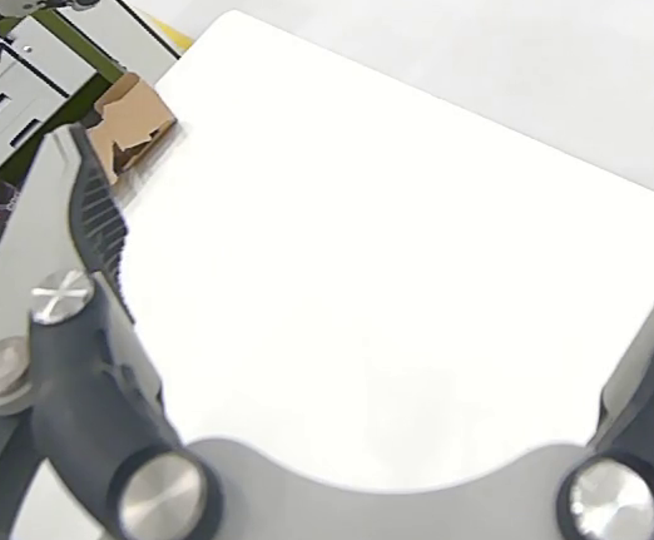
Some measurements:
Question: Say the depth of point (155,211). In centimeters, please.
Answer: ~69.6 centimeters

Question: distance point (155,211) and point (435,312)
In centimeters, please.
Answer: ~38.4 centimeters

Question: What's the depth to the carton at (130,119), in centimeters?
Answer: ~78.5 centimeters

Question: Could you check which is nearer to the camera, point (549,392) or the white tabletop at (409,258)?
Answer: Point (549,392)

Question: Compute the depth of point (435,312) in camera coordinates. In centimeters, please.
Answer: ~43.5 centimeters

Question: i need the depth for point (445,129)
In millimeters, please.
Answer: ~498 millimeters

